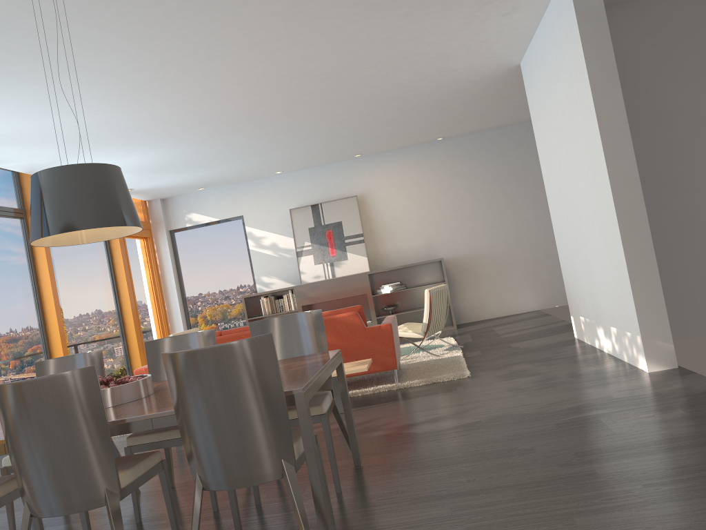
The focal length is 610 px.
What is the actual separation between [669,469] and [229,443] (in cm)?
197

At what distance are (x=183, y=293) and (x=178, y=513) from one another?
7912 mm

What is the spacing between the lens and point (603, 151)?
15.3 feet

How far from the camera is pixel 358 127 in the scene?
845 cm

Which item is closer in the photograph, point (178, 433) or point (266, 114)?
point (178, 433)

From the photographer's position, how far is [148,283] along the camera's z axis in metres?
10.6

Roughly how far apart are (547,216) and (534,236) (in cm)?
40

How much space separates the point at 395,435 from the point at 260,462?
1.94 metres

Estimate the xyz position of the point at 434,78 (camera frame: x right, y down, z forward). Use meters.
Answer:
(0.92, -2.04, 6.87)

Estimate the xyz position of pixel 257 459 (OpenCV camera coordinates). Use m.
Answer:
(-0.38, 0.79, 2.42)

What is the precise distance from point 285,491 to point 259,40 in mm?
3439

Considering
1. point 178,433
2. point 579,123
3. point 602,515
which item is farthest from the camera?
point 579,123

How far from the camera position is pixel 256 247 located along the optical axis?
1085 cm

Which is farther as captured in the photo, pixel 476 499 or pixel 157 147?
pixel 157 147

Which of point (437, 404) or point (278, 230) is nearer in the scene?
point (437, 404)

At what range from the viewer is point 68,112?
577 cm

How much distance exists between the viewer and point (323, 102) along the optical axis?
6985 mm

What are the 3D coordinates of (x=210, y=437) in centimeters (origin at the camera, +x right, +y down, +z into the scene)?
(-56, 70, 241)

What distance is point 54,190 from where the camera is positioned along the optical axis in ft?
10.00

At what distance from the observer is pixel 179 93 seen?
19.1 ft

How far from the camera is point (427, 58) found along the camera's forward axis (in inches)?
242

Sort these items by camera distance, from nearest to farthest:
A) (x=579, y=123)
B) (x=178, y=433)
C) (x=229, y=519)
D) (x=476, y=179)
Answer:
(x=229, y=519) → (x=178, y=433) → (x=579, y=123) → (x=476, y=179)

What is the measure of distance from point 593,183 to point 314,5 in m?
2.65
